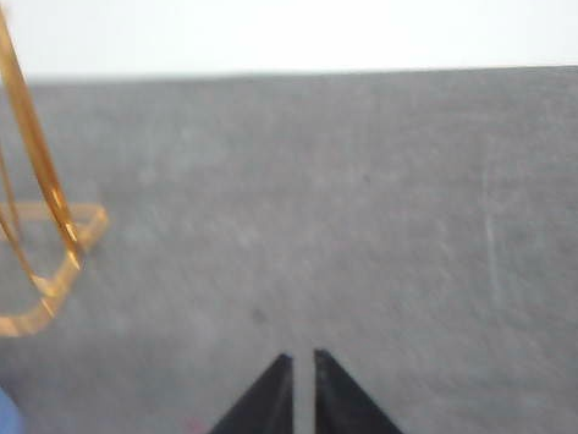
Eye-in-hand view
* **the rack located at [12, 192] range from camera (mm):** 462
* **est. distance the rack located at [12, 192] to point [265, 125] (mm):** 237
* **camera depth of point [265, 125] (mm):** 561
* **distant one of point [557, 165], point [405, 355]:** point [557, 165]
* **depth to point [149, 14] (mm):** 682
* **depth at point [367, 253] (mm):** 360
